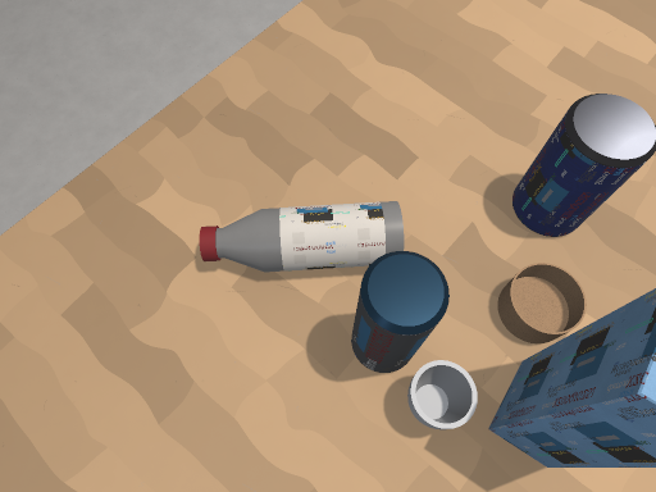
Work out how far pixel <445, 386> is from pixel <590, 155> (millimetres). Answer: 201 mm
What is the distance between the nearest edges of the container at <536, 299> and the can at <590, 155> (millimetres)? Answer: 42 mm
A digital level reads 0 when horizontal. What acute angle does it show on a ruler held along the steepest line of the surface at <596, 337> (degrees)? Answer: 90 deg
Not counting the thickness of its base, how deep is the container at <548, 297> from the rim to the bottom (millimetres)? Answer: 27 mm
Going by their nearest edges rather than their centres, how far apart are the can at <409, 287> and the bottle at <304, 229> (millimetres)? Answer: 34 mm
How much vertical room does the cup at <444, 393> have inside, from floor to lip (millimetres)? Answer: 46 mm
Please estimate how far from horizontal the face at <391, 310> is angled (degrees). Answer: 0 deg
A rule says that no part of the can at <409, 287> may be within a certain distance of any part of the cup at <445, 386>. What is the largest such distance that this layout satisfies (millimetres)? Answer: 11 mm
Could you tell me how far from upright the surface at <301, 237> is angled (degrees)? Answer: 66 deg
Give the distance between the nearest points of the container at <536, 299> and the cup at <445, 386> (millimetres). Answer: 69 mm
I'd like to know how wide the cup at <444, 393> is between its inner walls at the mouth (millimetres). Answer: 40 mm
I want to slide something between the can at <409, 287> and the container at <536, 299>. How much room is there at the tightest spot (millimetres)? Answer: 77 mm
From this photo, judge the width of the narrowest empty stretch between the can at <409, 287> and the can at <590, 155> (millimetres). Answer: 146 mm
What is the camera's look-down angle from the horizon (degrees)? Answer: 66 deg
